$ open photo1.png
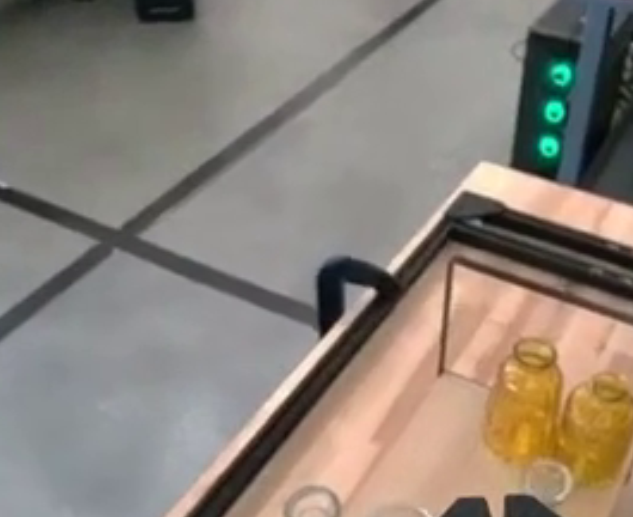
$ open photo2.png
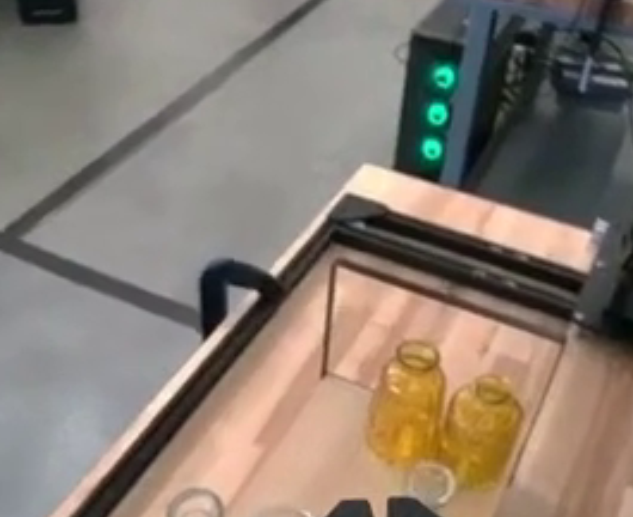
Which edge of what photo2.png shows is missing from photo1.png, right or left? right
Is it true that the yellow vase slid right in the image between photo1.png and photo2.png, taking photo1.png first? no
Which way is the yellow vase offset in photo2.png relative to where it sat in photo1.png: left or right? left
